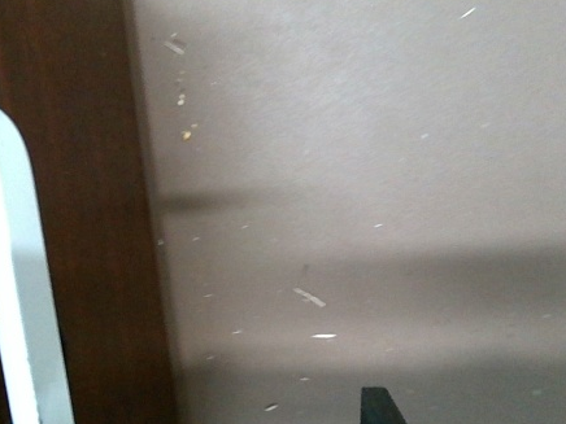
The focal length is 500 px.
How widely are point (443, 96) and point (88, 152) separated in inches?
6.17

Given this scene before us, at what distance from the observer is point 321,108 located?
0.242 m

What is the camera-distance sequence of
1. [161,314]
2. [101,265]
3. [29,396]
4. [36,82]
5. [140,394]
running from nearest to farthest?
[29,396] → [36,82] → [101,265] → [140,394] → [161,314]

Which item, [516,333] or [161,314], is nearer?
[516,333]

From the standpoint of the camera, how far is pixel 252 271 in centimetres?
25.8

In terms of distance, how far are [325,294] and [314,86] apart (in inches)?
4.01

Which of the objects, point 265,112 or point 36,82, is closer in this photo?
point 36,82

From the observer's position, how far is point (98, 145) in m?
0.212

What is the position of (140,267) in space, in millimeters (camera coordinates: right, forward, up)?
(-70, 242, -27)

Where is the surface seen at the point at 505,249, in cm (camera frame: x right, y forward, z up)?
(10.0, 23.3, -1.7)

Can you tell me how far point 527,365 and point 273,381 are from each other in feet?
0.398

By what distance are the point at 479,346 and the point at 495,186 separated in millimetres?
75

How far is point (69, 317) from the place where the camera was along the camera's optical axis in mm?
178

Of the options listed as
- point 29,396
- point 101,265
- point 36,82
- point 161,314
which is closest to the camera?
point 29,396

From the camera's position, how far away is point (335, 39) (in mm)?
237

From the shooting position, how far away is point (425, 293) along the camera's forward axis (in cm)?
24.2

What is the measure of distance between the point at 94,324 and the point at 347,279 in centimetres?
12.0

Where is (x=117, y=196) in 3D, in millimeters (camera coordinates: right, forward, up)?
(-76, 226, 7)

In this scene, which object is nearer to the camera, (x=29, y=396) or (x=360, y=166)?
(x=29, y=396)

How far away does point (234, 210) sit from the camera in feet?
0.841

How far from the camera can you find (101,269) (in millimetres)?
204

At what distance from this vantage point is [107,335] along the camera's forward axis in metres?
0.204

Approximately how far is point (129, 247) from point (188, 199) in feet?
0.141
